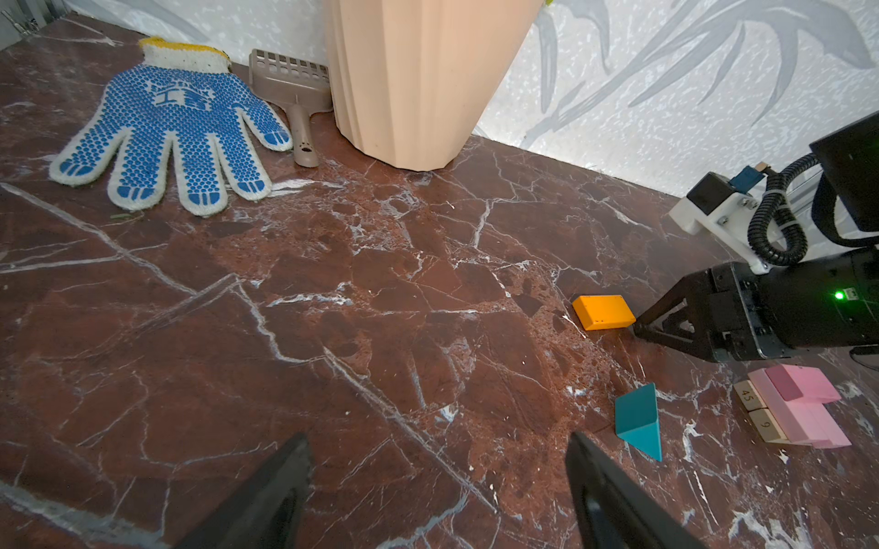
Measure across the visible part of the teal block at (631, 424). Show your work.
Physical size ≈ 3.1 cm
Opposite edges: (615, 426), (658, 421)
Size in the image = √((658 - 615)² + (426 - 421)²) = 43 px
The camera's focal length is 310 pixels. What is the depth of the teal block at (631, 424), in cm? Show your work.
Distance = focal length · physical size / size in the image = 310 · 3.1 / 43 = 22.3 cm
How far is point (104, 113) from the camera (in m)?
0.248
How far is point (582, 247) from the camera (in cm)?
37.2
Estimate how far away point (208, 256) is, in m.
0.214
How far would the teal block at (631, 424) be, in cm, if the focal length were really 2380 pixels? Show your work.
Distance = focal length · physical size / size in the image = 2380 · 3.1 / 43 = 171.6 cm
